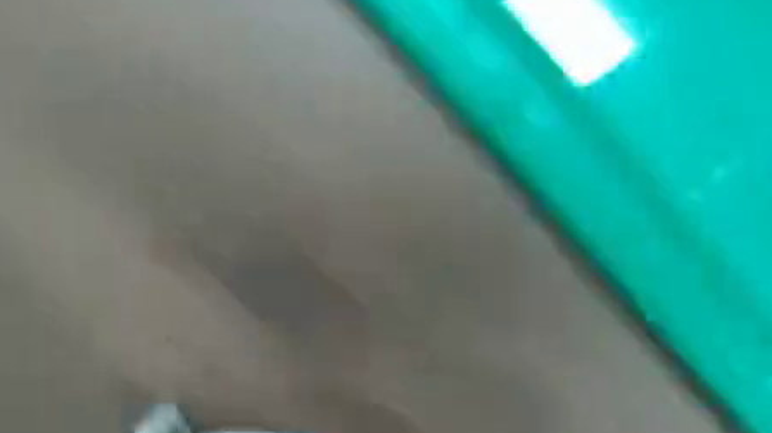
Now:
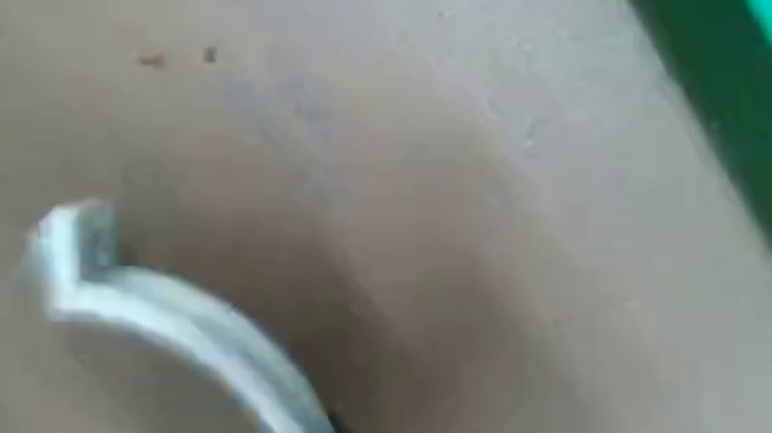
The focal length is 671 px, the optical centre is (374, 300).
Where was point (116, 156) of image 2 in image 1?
[147, 327]
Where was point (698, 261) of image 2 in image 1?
[580, 347]
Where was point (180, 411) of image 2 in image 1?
out of view
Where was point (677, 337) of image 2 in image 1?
[575, 402]
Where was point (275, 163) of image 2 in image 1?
[259, 318]
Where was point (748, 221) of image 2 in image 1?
[612, 315]
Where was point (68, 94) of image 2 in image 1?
[107, 290]
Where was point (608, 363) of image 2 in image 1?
[526, 426]
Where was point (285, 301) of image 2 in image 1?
[283, 410]
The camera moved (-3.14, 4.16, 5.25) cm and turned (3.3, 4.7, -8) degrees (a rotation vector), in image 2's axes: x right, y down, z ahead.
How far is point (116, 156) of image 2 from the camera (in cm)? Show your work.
Match in image 1: (147, 327)
Lens distortion: small
Without the rotation = (147, 327) rotated by (-3.3, -4.7, 8) degrees = (79, 330)
Shift in y = 330 - 156 = 174 px
Pixels from centre = 330 - 300 = 30 px
Depth = (focal length * move down - pixels from centre * move ahead) / shift = (671 * 4.16 - 30 * 5.25) / 174 = (2791.36 - 157.5) / 174 = 2633.86 / 174 = 15.1 cm
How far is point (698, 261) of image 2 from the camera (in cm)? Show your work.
Match in image 1: (580, 347)
Lens distortion: small
Without the rotation = (580, 347) rotated by (-3.3, -4.7, 8) degrees = (511, 409)
Shift in x = 511 - 698 = -187 px
Pixels from centre = 511 - 374 = 137 px
Depth = (focal length * move right - pixels from centre * move ahead) / shift = (671 * (-3.14) - 137 * 5.25) / (-187) = (-2106.94 - 719.25) / (-187) = -2826.19 / (-187) = 15.1 cm
